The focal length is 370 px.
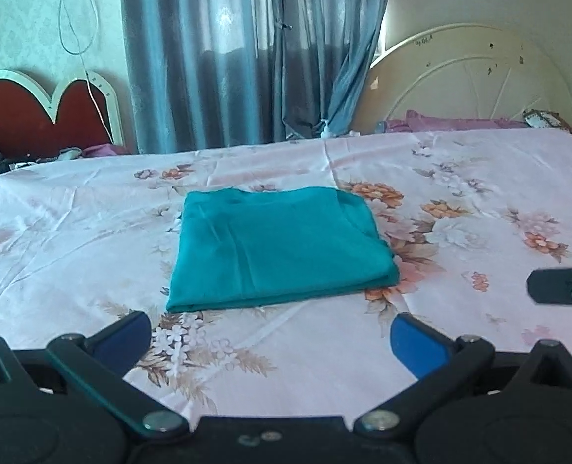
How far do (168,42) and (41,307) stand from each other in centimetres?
154.6

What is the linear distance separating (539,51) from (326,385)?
2517 millimetres

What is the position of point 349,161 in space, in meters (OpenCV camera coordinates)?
(0.133, -0.147, 0.748)

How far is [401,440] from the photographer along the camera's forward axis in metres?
0.056

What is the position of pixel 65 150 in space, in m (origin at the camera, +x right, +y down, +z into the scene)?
(-1.159, -0.428, 1.659)

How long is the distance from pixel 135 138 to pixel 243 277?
1.650 m

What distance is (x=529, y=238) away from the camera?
47.8 cm

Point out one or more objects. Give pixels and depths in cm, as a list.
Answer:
- teal garment (282, 247): 44.3 cm
- pink floral bedsheet (34, 229): 52.7 cm

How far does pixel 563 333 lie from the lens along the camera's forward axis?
0.307 metres

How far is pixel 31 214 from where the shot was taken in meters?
0.569

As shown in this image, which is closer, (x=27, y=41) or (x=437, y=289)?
(x=437, y=289)

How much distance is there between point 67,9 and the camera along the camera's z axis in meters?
1.407

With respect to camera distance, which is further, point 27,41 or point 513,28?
point 513,28

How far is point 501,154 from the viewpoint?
770mm

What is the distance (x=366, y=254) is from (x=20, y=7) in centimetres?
217.8

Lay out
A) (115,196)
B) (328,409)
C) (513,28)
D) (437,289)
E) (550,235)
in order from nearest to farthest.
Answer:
(328,409) < (437,289) < (550,235) < (115,196) < (513,28)

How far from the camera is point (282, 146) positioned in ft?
2.661

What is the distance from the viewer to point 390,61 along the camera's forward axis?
1742 mm
